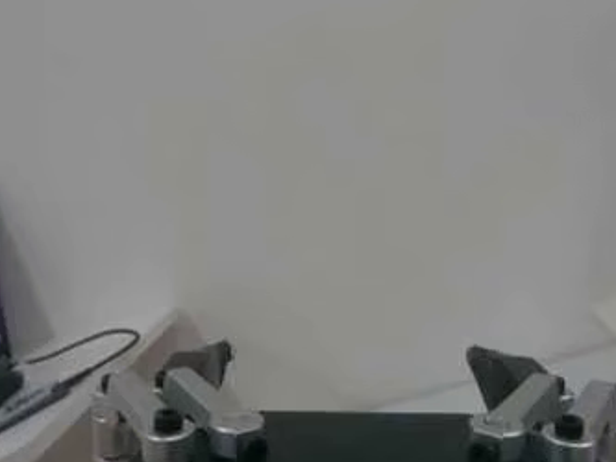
depth from camera for the point at (171, 48)
No need to be exact.
Answer: 797 mm.
What depth would a depth sensor at the camera report for the point at (184, 150)? No need to be exact.
Answer: 814 mm.
How far does the point at (289, 235) lie from the point of view of this shot? No need to be exact.
Answer: 801 mm.
Tell me if the point at (515, 211) is beyond 1000 mm from the camera.
Answer: No.
Straight-line distance, the point at (515, 211) to the point at (171, 48)? No need to be exact.
Answer: 486 mm.
What depth does the camera see the point at (370, 235) at? No need to be exact.
Answer: 778 mm.
